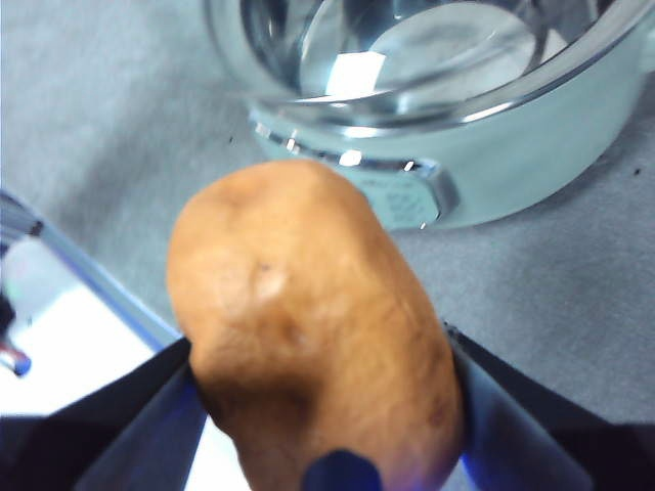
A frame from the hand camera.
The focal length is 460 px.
How far does the camera sit from the potato near (312, 318) (metres)? A rough figure will do. Answer in a sentence.
=> The distance from the camera to the potato near (312, 318) is 0.08 meters.
Which is closer to where the photo was taken from, the point at (292, 247) or the pot near (482, 153)? Answer in a sentence.
=> Comparing the point at (292, 247) and the pot near (482, 153), the smaller distance from the camera belongs to the point at (292, 247).
is the point at (481, 168) behind the point at (284, 452) depth-wise
Reply YES or NO.
=> YES
Depth check: which is nearer the camera, the point at (601, 73) or the point at (423, 337)? Answer in a sentence.
=> Comparing the point at (601, 73) with the point at (423, 337), the nearer to the camera is the point at (423, 337).
What depth does the camera see the point at (247, 351) at (metres)? A rough figure will do. Answer in a sentence.
=> The point at (247, 351) appears at a camera distance of 0.09 meters.
The point at (425, 357) is less than 0.2 meters from camera, true? Reply YES or NO.
=> YES
